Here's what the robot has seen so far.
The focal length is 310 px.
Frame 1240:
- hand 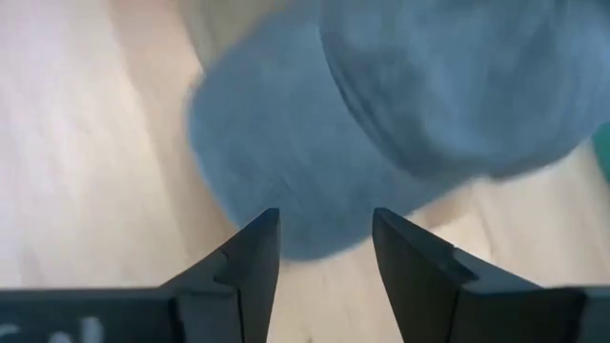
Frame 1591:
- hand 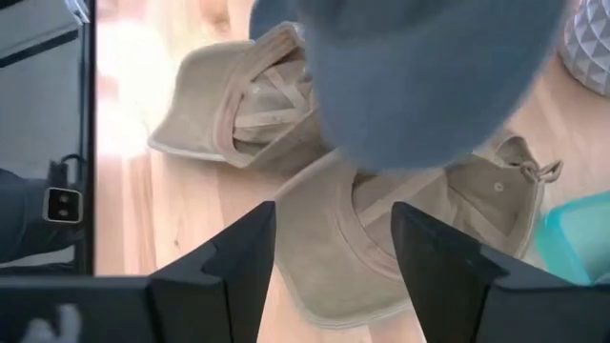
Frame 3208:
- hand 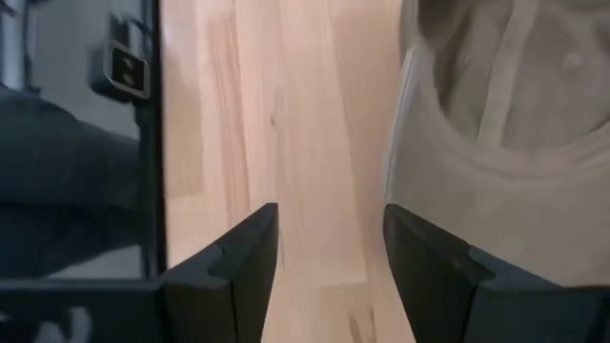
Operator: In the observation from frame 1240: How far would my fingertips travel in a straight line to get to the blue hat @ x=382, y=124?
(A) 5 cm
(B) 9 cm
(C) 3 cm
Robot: (A) 5 cm
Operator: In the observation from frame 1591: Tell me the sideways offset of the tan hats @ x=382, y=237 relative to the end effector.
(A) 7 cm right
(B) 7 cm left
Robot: (A) 7 cm right
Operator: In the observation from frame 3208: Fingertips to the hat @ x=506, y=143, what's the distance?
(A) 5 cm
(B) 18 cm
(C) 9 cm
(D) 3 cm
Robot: (B) 18 cm
